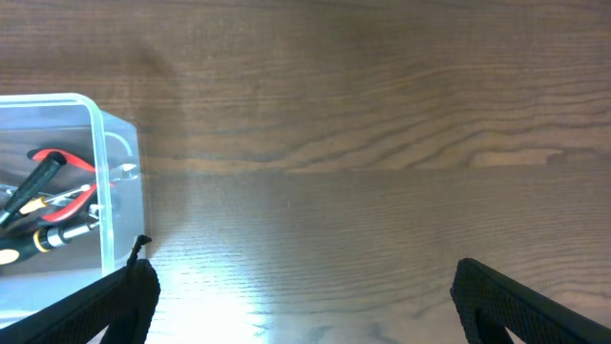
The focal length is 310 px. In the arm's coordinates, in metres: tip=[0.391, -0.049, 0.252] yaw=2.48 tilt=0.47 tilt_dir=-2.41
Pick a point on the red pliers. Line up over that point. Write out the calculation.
Red pliers: at (36, 154)
Spot straight below the gripper: (284, 209)
Offset right in the picture ≈ -0.267 m
Offset up in the picture ≈ 0.061 m
Picture right, in the arm's axes = (cos(yaw), sin(yaw)) = (cos(2.48), sin(2.48)) = (-0.789, 0.614)
Picture up, in the arm's axes = (-sin(yaw), cos(yaw)) = (-0.614, -0.789)
Move = offset right × picture right + offset up × picture up = -0.267 × (-0.789, 0.614) + 0.061 × (-0.614, -0.789) = (0.173, -0.212) m
Goal = tip + move = (0.391, -0.049) + (0.173, -0.212) = (0.564, -0.261) m
Distance to move = √(0.173² + (-0.212)²) = 0.274 m
Lined up before moving (within 0.02 m)? 0.274 ≥ 0.02, so no
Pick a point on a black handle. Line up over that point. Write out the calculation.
Black handle: at (53, 161)
Spot straight below the gripper: (284, 209)
Offset right in the picture ≈ -0.239 m
Offset up in the picture ≈ 0.052 m
Picture right, in the arm's axes = (cos(yaw), sin(yaw)) = (cos(2.48), sin(2.48)) = (-0.789, 0.614)
Picture up, in the arm's axes = (-sin(yaw), cos(yaw)) = (-0.614, -0.789)
Move = offset right × picture right + offset up × picture up = -0.239 × (-0.789, 0.614) + 0.052 × (-0.614, -0.789) = (0.157, -0.188) m
Goal = tip + move = (0.391, -0.049) + (0.157, -0.188) = (0.548, -0.237) m
Distance to move = √(0.157² + (-0.188)²) = 0.245 m
Lined up before moving (within 0.02 m)? 0.245 ≥ 0.02, so no
